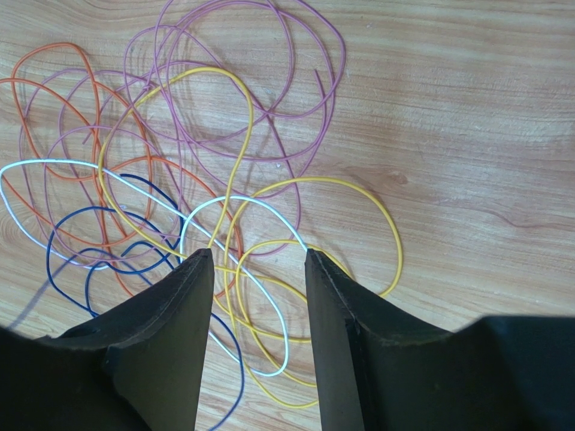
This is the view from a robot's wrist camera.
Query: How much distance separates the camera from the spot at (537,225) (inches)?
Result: 7.6
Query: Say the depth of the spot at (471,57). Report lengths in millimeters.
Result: 176
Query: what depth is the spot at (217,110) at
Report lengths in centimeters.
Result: 21.3
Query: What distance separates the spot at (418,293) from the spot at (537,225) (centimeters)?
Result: 6.6
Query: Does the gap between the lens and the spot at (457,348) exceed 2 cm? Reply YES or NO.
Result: YES
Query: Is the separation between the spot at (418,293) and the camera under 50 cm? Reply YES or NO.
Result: YES
